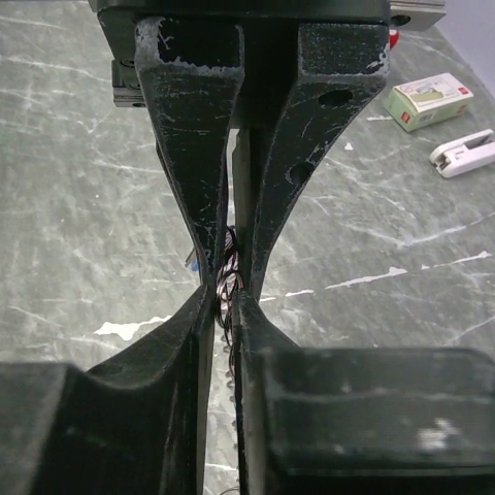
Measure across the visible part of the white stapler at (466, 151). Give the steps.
Real size ≈ 4.3 cm
Opposite edges: (462, 138), (473, 169)
Size in the image = √((473 - 462)² + (169 - 138)²) = 33 px
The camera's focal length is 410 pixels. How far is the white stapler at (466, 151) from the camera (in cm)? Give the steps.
Distance from the camera = focal length × real size / size in the image = 410 × 4.3 / 33 = 53.4 cm
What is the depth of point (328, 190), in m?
0.484
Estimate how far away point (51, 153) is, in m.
0.453
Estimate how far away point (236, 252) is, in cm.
16.1
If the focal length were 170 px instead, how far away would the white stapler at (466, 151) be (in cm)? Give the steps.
Distance from the camera = focal length × real size / size in the image = 170 × 4.3 / 33 = 22.2 cm
